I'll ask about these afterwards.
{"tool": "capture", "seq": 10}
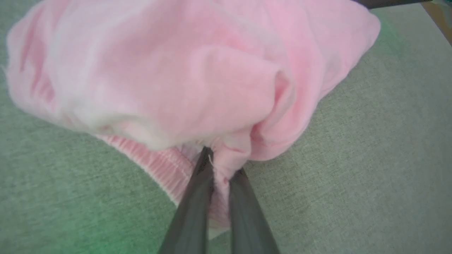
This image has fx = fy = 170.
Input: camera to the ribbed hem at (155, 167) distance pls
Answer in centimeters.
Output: 8.2 centimeters
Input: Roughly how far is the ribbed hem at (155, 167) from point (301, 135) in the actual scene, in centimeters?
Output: 9.1 centimeters
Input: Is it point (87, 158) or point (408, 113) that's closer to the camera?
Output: Point (87, 158)
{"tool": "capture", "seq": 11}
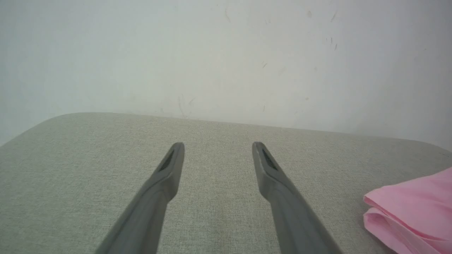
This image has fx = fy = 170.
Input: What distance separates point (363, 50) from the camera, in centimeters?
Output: 46.5 centimeters
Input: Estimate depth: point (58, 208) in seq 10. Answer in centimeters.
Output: 7.0 centimeters
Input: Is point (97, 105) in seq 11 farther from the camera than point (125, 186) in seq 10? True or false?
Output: True
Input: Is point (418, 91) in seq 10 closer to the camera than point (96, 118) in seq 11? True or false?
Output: True
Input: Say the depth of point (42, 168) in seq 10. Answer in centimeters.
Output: 7.3 centimeters
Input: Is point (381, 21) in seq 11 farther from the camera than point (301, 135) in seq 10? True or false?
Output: True
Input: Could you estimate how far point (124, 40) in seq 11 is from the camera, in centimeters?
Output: 45.7 centimeters
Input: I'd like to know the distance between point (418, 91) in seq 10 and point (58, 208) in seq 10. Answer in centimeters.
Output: 31.0 centimeters
